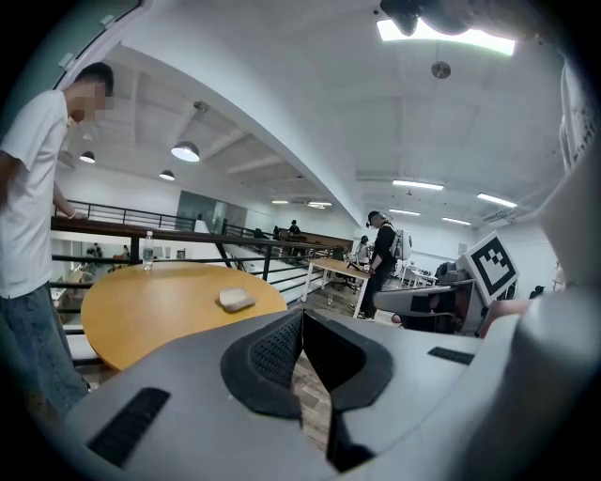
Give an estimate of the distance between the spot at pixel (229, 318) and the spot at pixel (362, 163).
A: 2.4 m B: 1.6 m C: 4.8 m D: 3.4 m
C

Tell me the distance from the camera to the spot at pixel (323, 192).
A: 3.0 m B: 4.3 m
A

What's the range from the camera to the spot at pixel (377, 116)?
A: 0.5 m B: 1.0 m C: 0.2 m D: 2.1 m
D

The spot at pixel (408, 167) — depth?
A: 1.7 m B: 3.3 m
B

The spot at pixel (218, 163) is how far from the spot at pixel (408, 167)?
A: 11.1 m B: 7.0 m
B

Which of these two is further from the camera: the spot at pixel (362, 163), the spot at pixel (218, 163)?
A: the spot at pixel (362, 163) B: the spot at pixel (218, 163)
B

